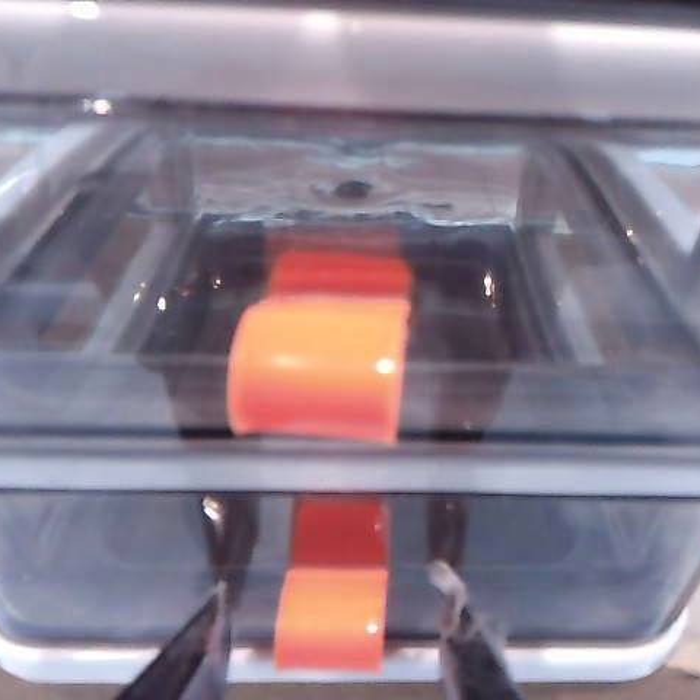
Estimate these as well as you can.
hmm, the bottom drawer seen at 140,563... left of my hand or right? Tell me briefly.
Left for the bottom drawer seen at 140,563.
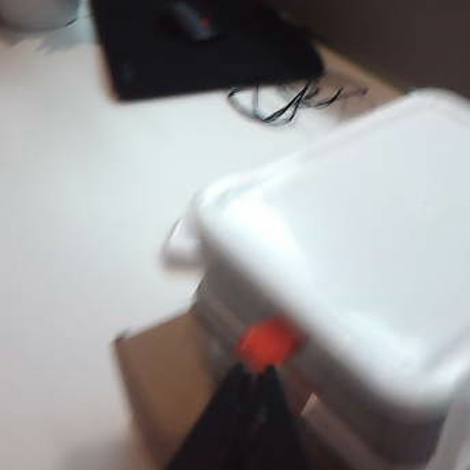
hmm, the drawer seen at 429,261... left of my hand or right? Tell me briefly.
Right for the drawer seen at 429,261.
